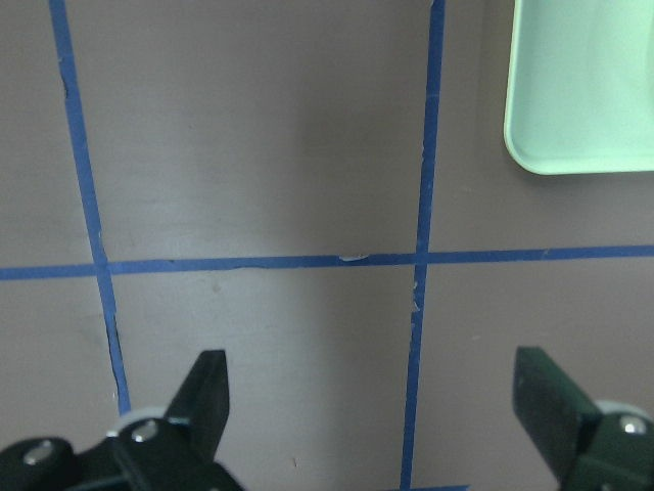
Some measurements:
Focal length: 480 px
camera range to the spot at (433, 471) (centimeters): 44.0
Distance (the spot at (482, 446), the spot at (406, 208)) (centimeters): 24.0
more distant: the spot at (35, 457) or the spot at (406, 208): spot at (406, 208)
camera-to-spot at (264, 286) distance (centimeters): 36.7
